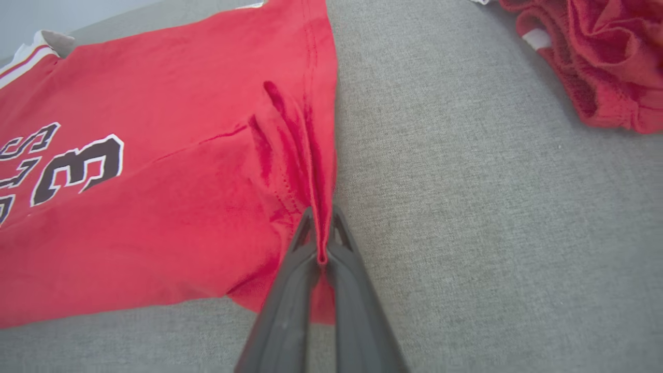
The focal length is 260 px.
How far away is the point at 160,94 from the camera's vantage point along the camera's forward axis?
19.2cm

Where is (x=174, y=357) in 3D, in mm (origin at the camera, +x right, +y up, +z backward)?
(-82, -80, -130)

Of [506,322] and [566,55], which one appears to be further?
[566,55]

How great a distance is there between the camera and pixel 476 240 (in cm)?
13.1

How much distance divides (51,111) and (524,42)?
38.0cm

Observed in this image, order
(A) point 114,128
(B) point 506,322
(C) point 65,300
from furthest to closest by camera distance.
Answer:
1. (A) point 114,128
2. (C) point 65,300
3. (B) point 506,322

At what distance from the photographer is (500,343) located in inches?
4.57

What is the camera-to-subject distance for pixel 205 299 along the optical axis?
0.450 feet

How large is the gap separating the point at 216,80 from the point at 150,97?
2.14 inches

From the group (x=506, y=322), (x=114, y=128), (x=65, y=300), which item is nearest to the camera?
(x=506, y=322)

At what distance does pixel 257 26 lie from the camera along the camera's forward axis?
8.10 inches

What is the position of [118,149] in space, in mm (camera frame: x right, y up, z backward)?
(-151, 39, -176)

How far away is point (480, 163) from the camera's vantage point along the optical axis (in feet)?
0.471

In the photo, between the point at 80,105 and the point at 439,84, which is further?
the point at 80,105

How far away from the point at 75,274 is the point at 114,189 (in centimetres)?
5.5

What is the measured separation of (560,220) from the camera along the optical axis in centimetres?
12.9

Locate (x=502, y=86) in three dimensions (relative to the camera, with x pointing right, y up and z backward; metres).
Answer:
(0.110, 0.076, -0.160)

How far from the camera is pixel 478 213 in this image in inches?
5.30

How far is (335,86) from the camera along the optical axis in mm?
170

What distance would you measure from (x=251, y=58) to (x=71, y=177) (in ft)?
0.508

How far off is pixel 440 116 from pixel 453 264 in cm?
9.0

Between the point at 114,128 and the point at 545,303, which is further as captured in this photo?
the point at 114,128

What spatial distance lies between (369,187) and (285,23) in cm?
16.0
